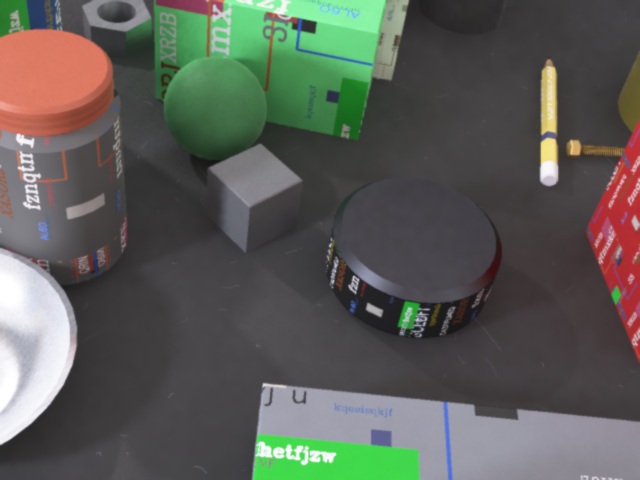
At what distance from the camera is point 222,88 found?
0.471m

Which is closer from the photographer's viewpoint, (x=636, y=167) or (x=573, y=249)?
(x=636, y=167)

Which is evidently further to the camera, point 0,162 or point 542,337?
point 542,337

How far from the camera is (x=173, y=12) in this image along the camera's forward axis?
496 millimetres

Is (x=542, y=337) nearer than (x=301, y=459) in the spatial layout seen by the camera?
No

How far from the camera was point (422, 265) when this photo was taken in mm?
426

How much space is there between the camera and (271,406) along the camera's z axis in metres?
0.358

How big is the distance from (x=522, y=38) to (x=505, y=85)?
0.203 feet

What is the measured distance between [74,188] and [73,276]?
0.185 feet

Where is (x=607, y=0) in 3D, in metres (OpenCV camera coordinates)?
(0.221, -0.184, 0.688)

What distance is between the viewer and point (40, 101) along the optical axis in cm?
35.9

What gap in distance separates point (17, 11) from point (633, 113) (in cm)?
37.4

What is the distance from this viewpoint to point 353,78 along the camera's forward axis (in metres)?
0.506

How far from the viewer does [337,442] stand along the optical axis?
351 millimetres

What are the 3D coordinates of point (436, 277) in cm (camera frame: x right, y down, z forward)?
(5.5, 1.8, 42.2)

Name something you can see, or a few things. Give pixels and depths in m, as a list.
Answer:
- ball (215,108): 0.470 m
- bolt (591,150): 0.549 m

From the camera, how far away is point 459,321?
0.435 metres

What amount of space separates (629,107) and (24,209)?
38.3 cm
